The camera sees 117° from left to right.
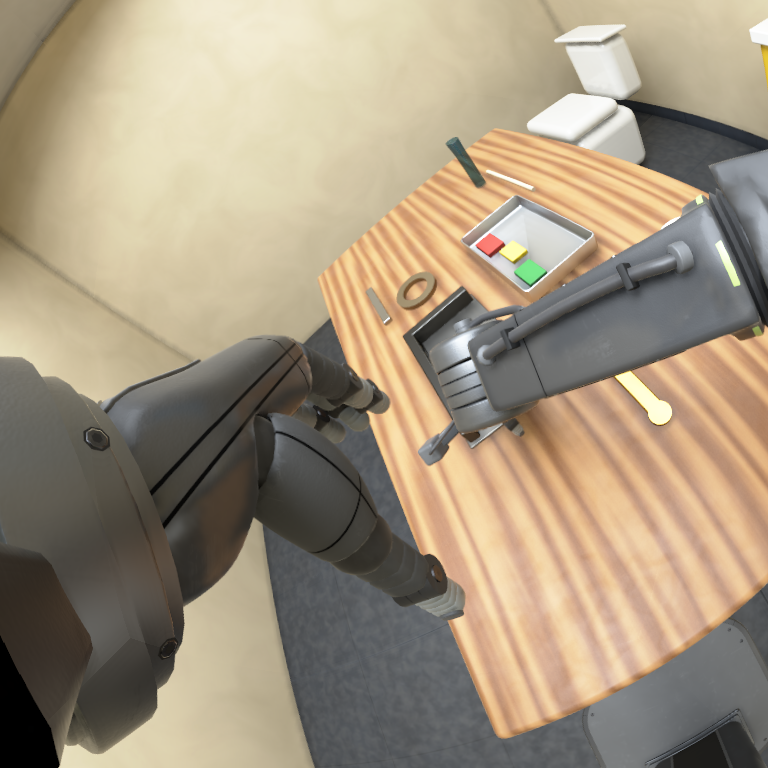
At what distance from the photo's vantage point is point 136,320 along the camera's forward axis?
2103 millimetres

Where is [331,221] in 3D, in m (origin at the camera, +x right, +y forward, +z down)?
(-0.321, 2.137, -0.993)

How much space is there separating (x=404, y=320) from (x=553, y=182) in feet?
1.363

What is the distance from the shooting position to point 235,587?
1.527m

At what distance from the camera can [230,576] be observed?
1552mm

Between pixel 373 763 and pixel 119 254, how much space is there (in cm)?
287.5

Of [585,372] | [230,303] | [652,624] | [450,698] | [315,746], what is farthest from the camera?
[230,303]

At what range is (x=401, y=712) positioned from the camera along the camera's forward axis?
39.44 inches

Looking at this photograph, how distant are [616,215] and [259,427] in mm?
645

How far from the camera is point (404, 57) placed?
1.560 meters

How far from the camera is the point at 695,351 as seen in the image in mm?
335

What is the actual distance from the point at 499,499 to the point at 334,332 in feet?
7.002

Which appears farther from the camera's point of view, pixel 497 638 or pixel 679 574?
pixel 497 638

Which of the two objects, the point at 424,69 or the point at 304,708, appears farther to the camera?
the point at 424,69

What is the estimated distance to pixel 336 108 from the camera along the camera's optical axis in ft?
5.534

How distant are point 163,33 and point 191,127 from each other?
611 millimetres

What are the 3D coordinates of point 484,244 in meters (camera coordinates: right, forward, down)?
(0.182, 0.634, -0.253)

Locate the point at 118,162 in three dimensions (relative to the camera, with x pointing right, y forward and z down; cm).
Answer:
(-147.3, 146.1, -122.9)

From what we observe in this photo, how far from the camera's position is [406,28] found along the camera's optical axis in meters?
1.435

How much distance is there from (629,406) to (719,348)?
0.457ft

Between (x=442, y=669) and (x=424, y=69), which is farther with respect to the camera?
(x=424, y=69)

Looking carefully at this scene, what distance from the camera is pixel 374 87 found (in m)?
1.653

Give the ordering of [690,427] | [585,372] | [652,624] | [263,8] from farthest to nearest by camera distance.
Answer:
[263,8] → [690,427] → [652,624] → [585,372]
